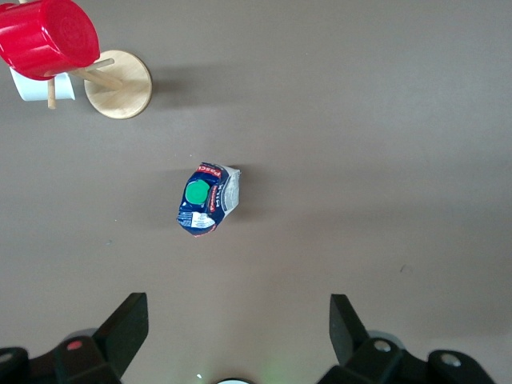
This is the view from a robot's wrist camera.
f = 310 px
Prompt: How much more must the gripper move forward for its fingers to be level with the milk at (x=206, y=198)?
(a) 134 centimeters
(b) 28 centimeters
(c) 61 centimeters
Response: b

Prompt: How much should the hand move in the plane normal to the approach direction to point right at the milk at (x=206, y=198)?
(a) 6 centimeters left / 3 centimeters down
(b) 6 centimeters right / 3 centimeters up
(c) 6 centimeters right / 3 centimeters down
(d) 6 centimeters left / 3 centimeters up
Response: d

